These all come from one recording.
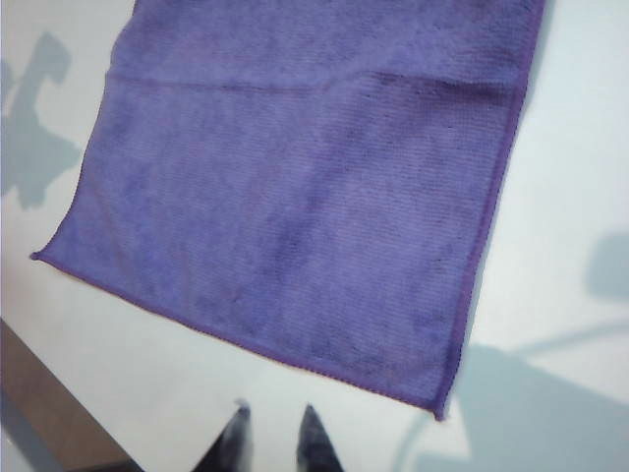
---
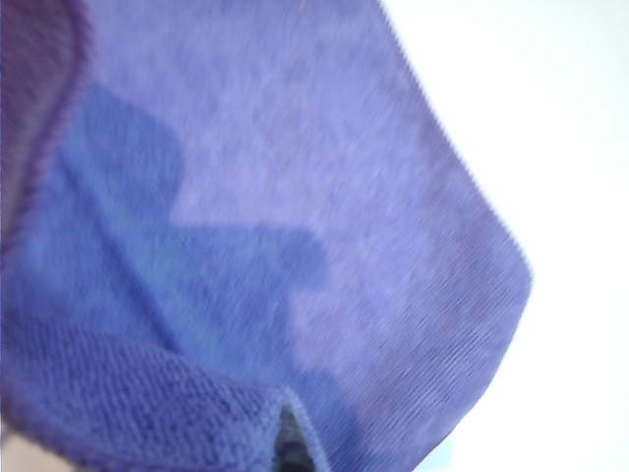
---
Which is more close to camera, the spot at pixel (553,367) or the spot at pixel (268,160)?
the spot at pixel (268,160)

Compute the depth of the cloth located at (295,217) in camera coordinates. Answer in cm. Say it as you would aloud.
nineteen centimetres

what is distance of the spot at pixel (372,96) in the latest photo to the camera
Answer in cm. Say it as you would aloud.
twenty-one centimetres

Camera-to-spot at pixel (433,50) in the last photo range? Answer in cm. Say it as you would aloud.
twenty-three centimetres

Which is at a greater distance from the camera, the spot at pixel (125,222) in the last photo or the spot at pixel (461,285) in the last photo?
the spot at pixel (461,285) in the last photo

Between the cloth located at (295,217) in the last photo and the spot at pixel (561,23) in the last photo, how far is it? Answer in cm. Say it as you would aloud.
twenty centimetres

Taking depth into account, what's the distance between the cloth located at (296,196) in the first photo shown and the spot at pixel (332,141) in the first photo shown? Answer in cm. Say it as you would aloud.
four centimetres

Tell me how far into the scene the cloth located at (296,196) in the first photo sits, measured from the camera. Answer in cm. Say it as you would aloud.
twenty-five centimetres

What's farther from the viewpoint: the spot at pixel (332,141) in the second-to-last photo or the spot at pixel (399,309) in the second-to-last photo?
the spot at pixel (332,141) in the second-to-last photo

